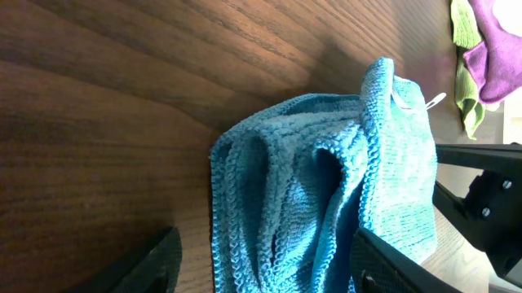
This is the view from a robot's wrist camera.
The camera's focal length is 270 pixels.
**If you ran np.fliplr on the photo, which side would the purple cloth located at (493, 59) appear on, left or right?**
Left.

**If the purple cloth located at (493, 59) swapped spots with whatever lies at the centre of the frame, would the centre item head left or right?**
Right.

